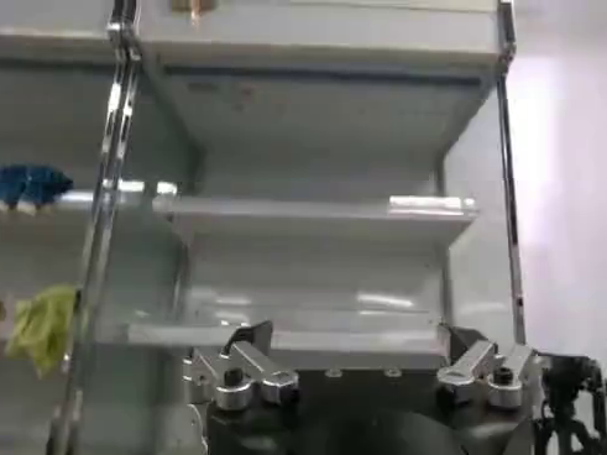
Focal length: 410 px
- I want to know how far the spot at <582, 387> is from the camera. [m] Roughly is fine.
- 1.0 metres
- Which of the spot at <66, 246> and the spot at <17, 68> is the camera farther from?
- the spot at <66, 246>
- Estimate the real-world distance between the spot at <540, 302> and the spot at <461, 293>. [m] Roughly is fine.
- 0.5 metres
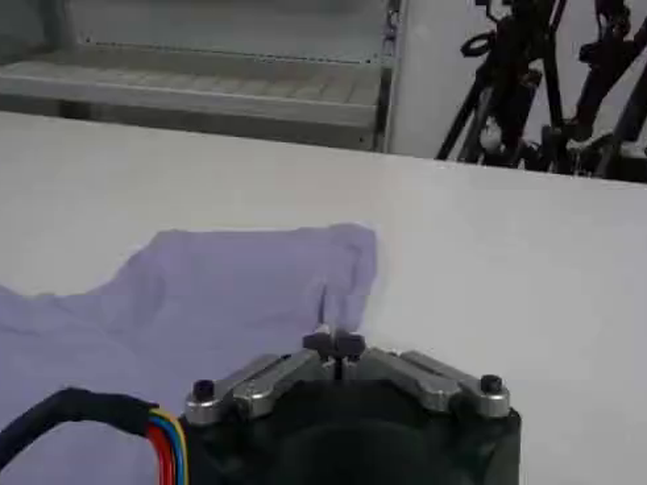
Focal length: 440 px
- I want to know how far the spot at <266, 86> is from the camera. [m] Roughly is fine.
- 0.9 metres
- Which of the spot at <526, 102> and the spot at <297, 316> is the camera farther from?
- the spot at <526, 102>
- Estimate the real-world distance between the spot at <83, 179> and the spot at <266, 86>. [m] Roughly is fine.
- 0.6 metres
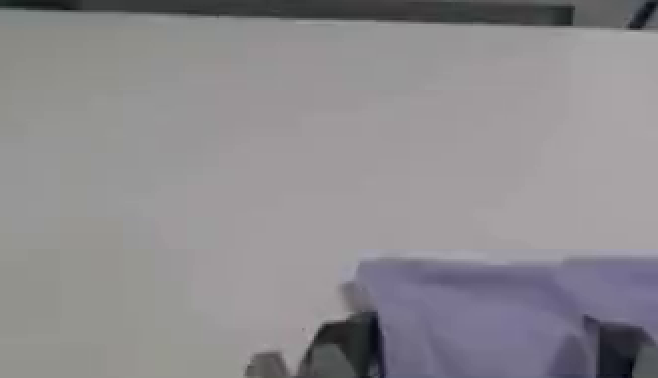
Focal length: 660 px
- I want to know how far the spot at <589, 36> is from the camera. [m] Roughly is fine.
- 0.5 metres
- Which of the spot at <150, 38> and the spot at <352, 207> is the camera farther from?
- the spot at <150, 38>
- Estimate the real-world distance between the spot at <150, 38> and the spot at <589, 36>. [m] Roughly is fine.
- 0.3 metres
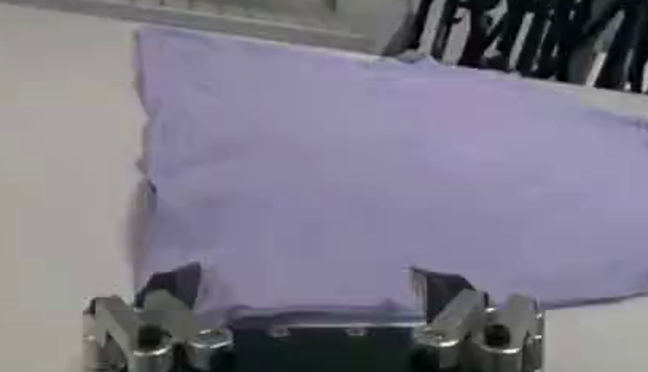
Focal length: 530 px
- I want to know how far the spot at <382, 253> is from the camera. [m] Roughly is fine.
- 0.3 metres
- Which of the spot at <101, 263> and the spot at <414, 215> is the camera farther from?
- the spot at <414, 215>
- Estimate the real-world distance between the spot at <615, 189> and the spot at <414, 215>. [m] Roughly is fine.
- 0.2 metres
